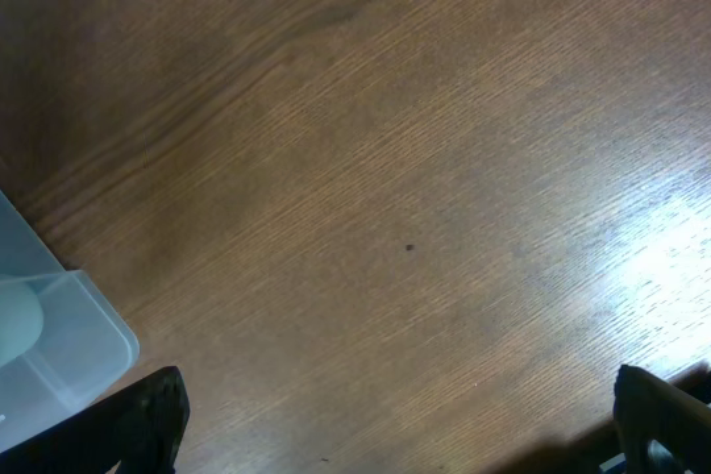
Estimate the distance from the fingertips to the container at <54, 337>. 0.308m
